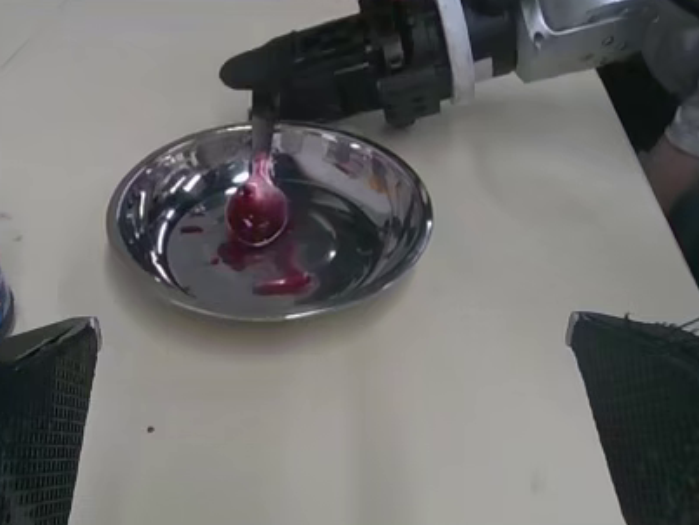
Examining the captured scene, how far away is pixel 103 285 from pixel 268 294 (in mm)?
73

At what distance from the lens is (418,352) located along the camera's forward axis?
273 mm

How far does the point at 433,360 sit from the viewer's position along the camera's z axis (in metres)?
0.269

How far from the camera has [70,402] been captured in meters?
0.085

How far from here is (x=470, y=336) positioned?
28.0 cm

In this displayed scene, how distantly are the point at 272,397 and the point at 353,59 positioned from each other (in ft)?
0.569

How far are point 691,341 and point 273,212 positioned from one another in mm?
244

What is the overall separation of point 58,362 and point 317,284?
0.216 metres

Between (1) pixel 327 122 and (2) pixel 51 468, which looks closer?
(2) pixel 51 468

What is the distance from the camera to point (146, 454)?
0.750 feet

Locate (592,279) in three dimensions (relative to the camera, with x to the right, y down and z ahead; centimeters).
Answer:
(10.5, 0.8, 31.1)

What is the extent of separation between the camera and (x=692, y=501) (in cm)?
7.6

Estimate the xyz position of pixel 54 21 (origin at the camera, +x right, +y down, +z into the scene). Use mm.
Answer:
(-232, -190, 524)

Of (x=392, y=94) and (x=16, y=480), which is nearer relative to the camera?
(x=16, y=480)

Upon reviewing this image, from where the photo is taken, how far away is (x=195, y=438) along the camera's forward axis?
23.5 centimetres

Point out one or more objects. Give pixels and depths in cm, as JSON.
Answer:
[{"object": "spoon", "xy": [261, 188], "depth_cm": 31.4}]

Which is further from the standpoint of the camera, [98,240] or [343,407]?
[98,240]

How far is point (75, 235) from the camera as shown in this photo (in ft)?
1.039
